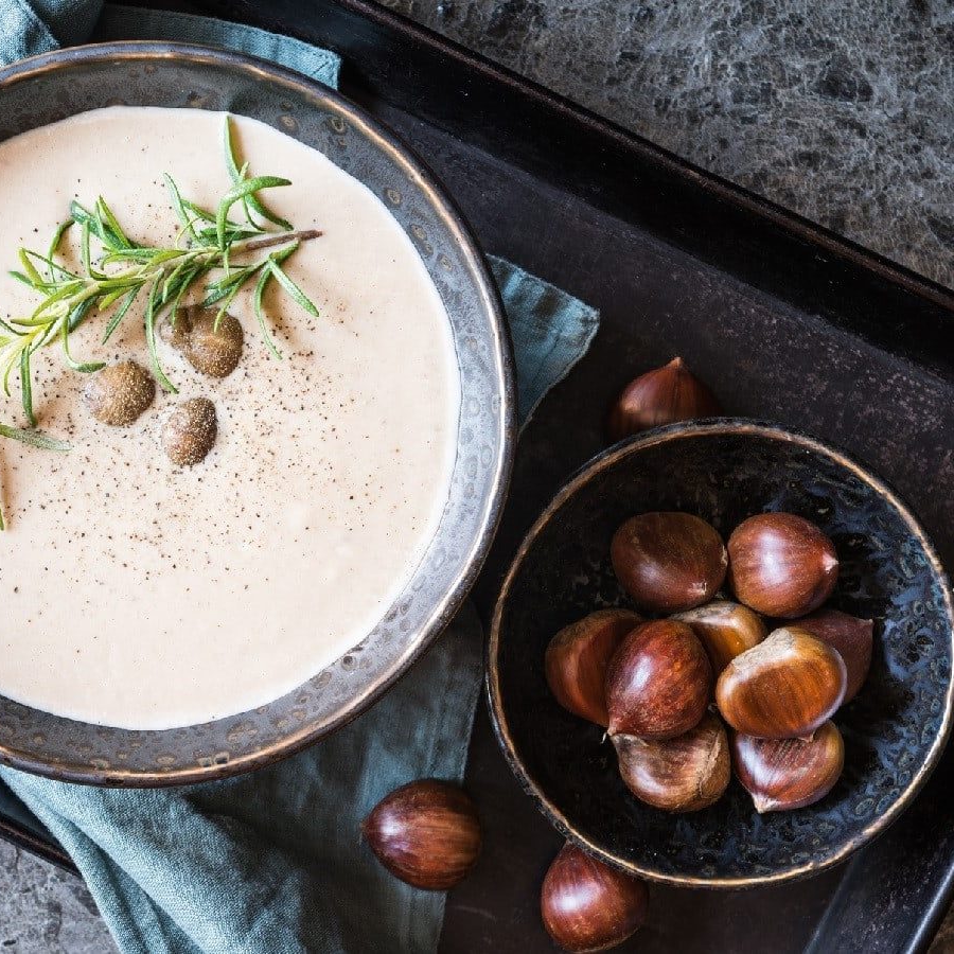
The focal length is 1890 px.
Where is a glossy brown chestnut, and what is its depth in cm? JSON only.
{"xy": [782, 686], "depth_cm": 46.6}
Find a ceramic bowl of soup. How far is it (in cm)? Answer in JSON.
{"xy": [104, 507], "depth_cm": 45.8}
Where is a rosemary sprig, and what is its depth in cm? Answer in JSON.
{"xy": [118, 295], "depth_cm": 45.2}
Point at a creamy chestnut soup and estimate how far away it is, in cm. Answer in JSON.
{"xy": [111, 504], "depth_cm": 45.8}
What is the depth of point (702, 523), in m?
0.49
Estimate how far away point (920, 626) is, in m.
0.48
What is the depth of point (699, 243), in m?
0.52
